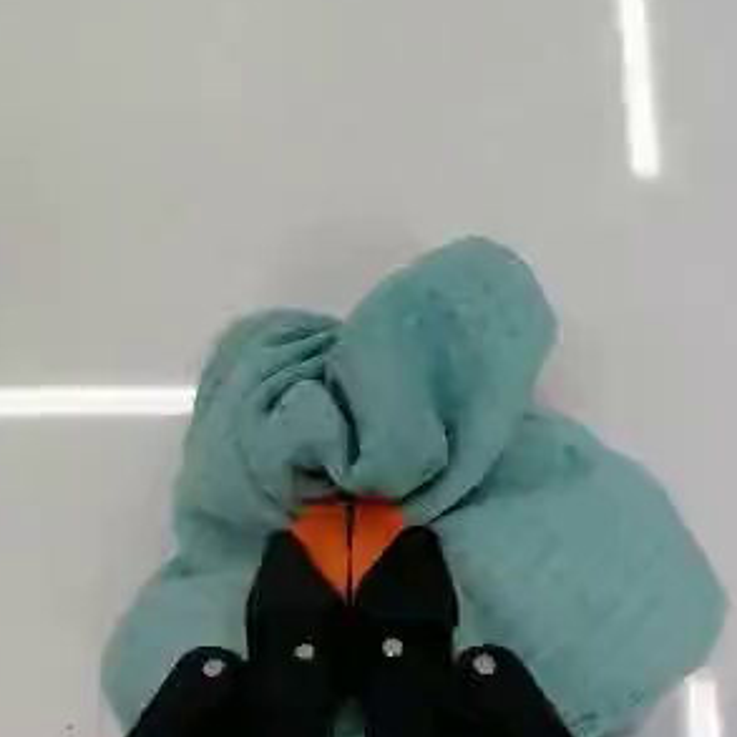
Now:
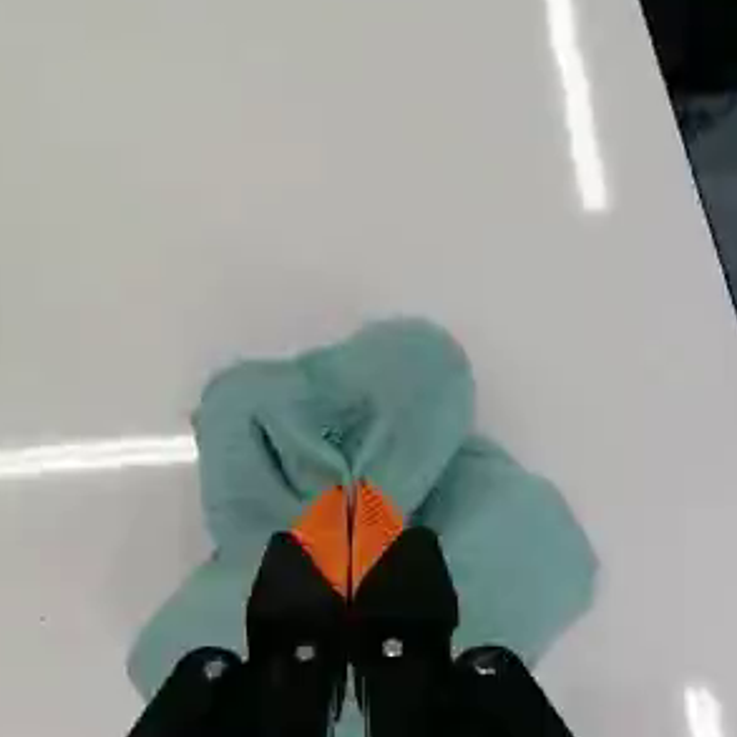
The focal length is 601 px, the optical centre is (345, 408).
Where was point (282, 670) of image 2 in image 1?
on the gripper
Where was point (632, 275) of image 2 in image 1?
out of view
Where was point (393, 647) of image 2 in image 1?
on the gripper
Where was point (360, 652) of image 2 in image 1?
on the gripper
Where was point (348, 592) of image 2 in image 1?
on the gripper
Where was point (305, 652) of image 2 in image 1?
on the gripper
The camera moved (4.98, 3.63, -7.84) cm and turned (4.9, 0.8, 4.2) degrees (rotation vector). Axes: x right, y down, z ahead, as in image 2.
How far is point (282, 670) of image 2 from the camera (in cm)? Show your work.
Match in image 1: it moves with the camera, so can't triangulate
Depth by eye ~ 12.4 cm
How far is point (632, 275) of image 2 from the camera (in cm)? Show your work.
Match in image 1: out of view, so can't triangulate
Depth by eye ~ 31.7 cm
